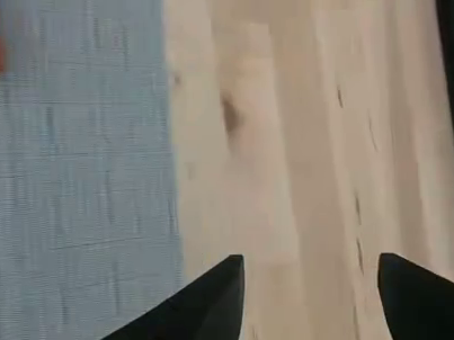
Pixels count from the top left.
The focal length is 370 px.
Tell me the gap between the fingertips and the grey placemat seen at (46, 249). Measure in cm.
Measured at the fingertips, my distance to the grey placemat seen at (46, 249) is 17.7 centimeters.
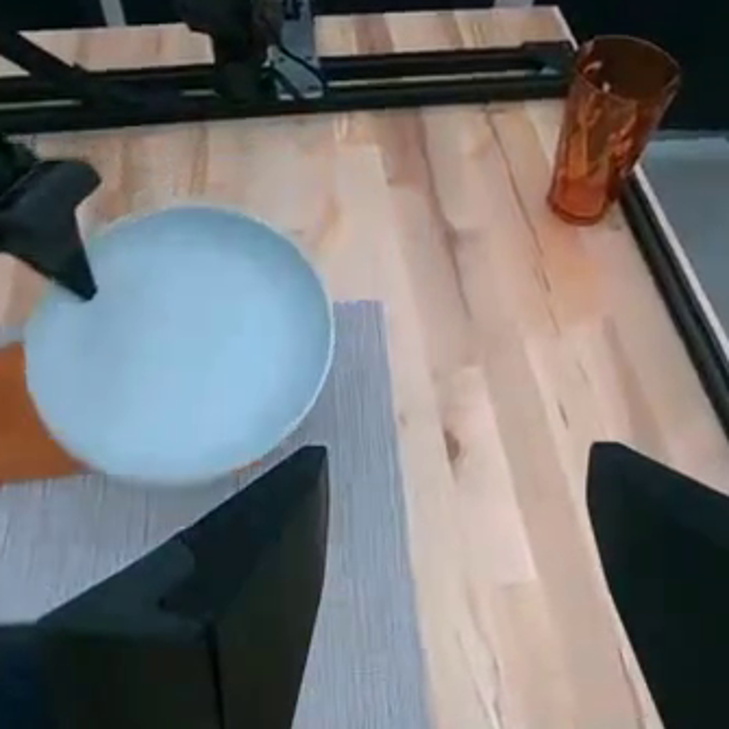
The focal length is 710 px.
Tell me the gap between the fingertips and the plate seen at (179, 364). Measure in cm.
Measured at the fingertips, my distance to the plate seen at (179, 364) is 39.1 centimeters.
